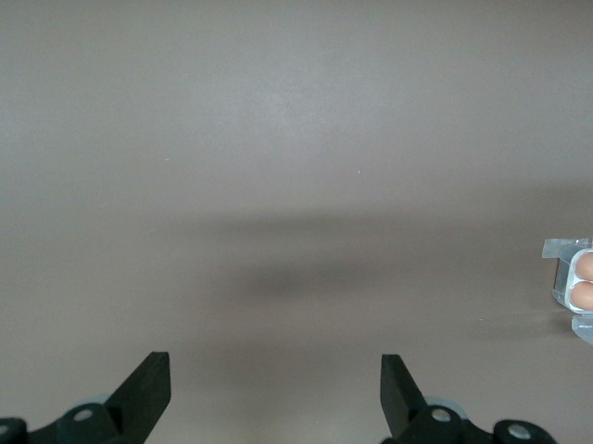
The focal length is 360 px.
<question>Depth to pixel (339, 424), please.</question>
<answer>60.1 cm</answer>
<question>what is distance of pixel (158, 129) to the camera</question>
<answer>50.7 cm</answer>
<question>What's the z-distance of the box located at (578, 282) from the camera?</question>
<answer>52.5 cm</answer>
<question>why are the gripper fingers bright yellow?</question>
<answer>they're not yellow, they're black</answer>
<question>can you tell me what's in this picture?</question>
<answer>a plain grayish surface with two black gripper fingers at the bottom and a clear plastic container holding brown, egg-like things partly visible at the right edge.</answer>
